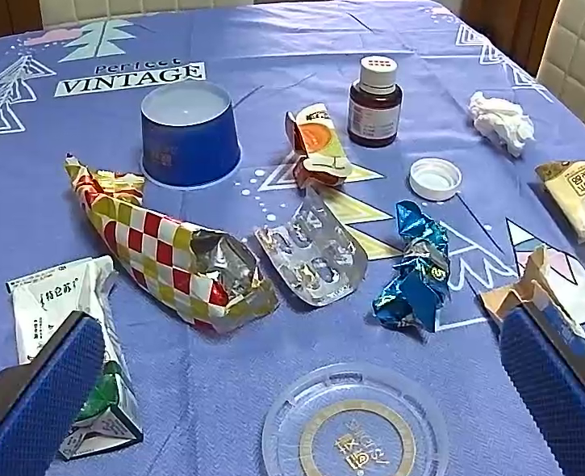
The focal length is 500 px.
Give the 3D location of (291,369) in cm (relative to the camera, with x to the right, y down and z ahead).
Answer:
(-0.1, 7.2, 26.6)

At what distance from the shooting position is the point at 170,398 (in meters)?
0.251

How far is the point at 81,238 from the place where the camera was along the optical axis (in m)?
0.332

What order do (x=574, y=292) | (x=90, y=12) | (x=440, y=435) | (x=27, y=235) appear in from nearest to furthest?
(x=440, y=435) < (x=574, y=292) < (x=27, y=235) < (x=90, y=12)

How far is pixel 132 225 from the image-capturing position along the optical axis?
11.11 inches

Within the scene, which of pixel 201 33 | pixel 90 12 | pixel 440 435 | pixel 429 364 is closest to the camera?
pixel 440 435

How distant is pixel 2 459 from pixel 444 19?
0.731 metres

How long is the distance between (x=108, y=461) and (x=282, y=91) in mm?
376

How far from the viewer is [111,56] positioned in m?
0.551

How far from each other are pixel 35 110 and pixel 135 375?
338 mm

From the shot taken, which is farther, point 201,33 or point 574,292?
point 201,33

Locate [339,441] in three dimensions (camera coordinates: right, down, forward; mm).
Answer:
(23, 103, 235)

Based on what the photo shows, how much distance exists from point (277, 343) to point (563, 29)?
2.212 ft

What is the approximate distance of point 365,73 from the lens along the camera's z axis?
38.0 centimetres

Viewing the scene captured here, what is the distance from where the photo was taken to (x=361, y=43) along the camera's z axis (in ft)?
1.873

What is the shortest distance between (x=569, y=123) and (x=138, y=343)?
1.496 feet

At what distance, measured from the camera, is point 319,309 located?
0.967 ft

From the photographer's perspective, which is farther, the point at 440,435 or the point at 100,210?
the point at 100,210

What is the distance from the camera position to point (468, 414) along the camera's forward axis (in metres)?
0.243

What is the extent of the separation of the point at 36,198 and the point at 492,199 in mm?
362

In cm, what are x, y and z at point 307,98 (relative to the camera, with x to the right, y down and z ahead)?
(1.4, -13.6, 47.2)

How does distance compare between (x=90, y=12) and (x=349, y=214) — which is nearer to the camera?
(x=349, y=214)

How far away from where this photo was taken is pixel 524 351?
3.93 inches
